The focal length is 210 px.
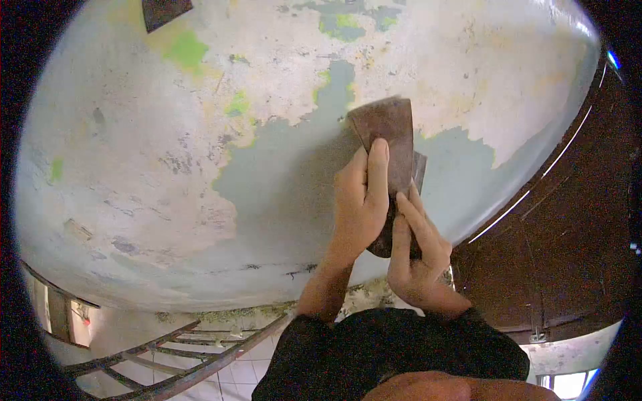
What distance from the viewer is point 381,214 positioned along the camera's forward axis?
0.22 metres

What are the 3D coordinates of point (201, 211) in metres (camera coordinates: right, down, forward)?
(-0.203, 0.016, 0.282)

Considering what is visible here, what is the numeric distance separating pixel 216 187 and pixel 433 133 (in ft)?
1.05

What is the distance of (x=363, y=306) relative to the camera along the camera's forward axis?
1341 millimetres

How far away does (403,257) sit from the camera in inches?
8.59

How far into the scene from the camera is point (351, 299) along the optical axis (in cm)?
136.3

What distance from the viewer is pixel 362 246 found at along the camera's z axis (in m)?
0.23

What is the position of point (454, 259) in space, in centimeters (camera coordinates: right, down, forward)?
(103.9, 48.5, 143.1)

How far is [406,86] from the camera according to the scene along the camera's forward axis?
0.19m

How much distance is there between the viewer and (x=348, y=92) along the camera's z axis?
0.618 feet

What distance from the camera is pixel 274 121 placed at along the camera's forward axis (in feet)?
0.65

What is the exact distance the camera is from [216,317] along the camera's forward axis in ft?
4.35

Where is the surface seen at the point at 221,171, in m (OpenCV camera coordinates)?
(-0.136, -0.037, 0.233)

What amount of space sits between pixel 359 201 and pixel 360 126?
8.1 centimetres
